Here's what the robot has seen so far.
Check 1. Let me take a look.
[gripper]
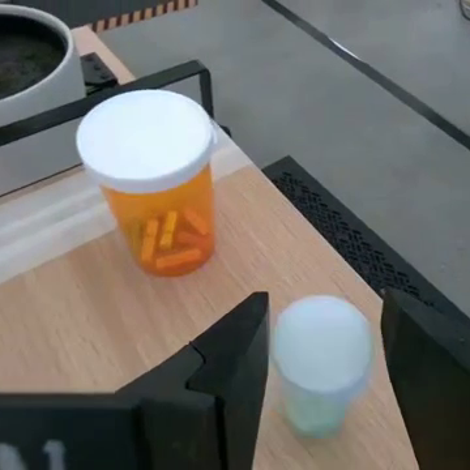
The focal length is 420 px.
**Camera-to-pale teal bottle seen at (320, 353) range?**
The pale teal bottle seen at (320, 353) sits about 91 millimetres away.

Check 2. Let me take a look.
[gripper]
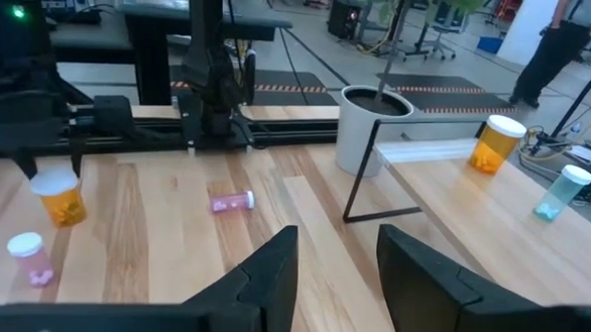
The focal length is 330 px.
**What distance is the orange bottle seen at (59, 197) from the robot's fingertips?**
Approximately 420 millimetres.

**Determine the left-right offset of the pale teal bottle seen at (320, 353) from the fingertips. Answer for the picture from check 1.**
Roughly 3 millimetres left for the pale teal bottle seen at (320, 353).

